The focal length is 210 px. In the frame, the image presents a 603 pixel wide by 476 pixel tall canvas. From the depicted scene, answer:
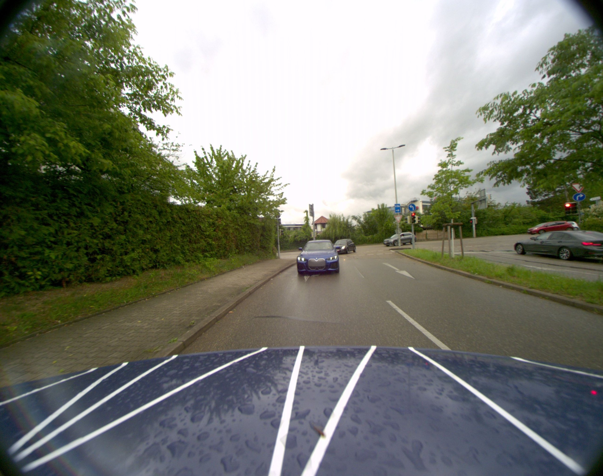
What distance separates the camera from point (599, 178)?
4.64 metres

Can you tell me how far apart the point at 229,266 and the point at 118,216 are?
5.37m

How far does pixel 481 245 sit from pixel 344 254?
12.8 m

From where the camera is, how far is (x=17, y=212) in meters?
3.66

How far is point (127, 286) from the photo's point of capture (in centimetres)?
574

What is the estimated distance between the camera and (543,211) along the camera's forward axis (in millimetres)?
37759

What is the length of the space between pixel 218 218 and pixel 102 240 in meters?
5.54

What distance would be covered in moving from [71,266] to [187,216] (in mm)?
4275

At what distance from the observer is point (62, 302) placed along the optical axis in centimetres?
430

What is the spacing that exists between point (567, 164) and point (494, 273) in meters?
3.82

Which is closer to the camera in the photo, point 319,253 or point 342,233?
point 319,253

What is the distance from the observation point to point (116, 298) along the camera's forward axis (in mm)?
5090

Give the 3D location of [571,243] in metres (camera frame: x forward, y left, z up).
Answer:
(9.95, -12.66, -0.13)

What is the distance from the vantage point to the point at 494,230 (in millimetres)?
37536

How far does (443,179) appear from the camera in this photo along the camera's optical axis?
31.1ft

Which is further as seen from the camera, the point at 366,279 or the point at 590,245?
the point at 590,245

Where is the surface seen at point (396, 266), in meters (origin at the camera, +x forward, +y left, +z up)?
(10.91, -4.82, -1.36)

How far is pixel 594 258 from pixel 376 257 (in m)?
9.67

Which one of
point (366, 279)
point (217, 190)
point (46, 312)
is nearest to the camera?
point (46, 312)

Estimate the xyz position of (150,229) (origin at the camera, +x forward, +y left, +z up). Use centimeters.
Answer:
(654, 470, 34)

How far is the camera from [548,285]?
5.53 m

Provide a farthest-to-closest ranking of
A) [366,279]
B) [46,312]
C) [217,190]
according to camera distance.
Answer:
[217,190] → [366,279] → [46,312]

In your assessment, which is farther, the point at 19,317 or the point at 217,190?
the point at 217,190
